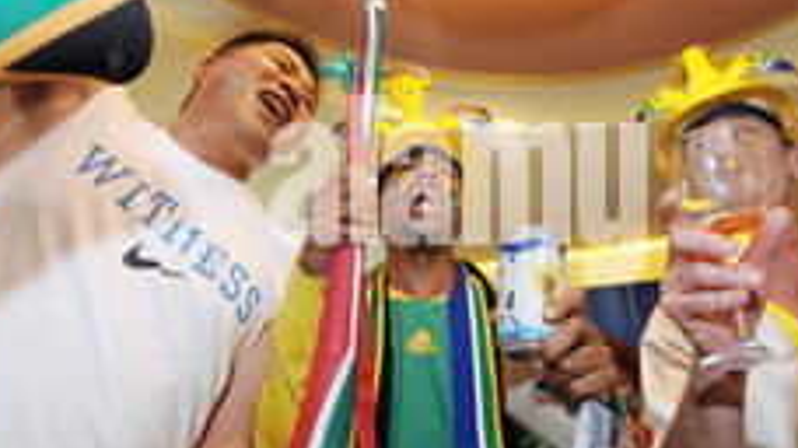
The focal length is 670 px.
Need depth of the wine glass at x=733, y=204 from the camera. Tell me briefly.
Maybe 49.8 centimetres.
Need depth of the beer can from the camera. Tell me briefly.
Maybe 61.1 centimetres.
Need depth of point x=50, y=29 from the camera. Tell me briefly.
Maybe 39.8 centimetres.
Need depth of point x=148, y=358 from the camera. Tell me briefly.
Maybe 57.2 centimetres.
